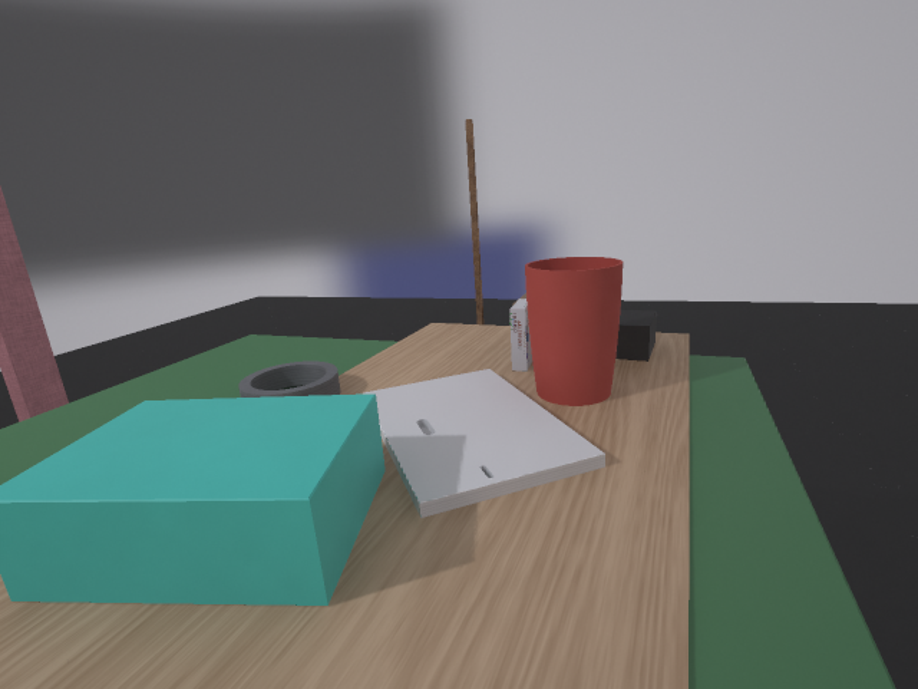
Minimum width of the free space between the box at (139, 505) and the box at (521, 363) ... 22.8 cm
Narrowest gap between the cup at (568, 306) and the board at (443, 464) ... 2.0 cm
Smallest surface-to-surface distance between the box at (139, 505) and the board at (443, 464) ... 0.9 cm
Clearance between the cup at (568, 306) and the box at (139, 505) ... 17.0 cm
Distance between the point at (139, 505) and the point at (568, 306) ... 32.7 cm
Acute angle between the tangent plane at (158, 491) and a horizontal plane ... 1 degree
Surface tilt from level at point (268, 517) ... 90 degrees
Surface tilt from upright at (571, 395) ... 6 degrees
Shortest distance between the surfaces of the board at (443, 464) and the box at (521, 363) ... 3.1 cm
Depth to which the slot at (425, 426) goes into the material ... 0.7 cm
